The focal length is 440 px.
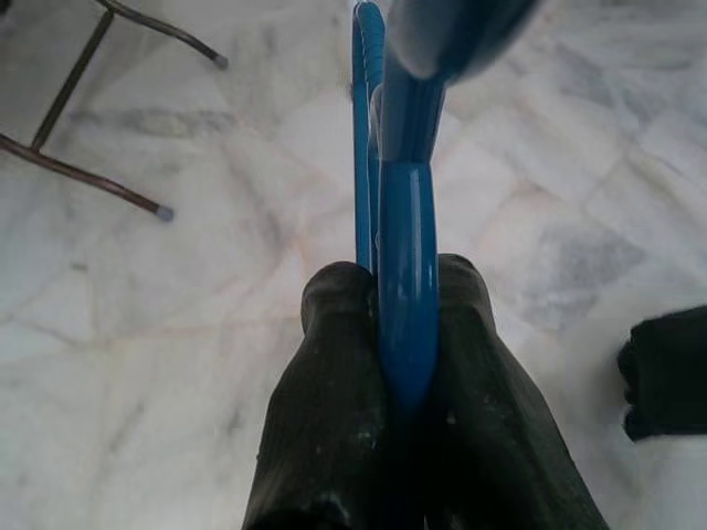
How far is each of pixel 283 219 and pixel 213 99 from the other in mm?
327

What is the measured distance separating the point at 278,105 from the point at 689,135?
0.82 meters

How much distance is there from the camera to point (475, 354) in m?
0.06

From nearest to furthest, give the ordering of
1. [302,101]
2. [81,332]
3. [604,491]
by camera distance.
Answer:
1. [604,491]
2. [81,332]
3. [302,101]

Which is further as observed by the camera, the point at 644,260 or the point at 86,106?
the point at 86,106

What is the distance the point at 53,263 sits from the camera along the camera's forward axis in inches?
32.53

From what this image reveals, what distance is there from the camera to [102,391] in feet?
2.40

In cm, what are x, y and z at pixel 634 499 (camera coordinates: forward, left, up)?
(63.0, -39.9, -32.6)

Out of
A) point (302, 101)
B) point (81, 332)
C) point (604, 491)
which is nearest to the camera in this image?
point (604, 491)

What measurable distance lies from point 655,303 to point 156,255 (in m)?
0.88

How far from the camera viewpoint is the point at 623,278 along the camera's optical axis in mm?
770

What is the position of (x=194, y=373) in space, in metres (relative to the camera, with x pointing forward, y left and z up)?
(0.733, 0.260, -0.173)

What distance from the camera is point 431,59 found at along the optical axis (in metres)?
0.06

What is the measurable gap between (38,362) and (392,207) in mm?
897

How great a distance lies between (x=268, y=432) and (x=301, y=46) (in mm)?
1065

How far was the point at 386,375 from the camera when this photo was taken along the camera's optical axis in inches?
2.47

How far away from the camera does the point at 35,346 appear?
0.77 m

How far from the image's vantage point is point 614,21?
100.1cm

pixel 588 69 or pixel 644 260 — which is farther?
pixel 588 69

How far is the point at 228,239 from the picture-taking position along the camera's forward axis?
2.692 ft

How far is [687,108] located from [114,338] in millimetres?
1182

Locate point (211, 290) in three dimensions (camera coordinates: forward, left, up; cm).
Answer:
(78.7, 24.9, -3.9)

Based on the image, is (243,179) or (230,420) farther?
(243,179)
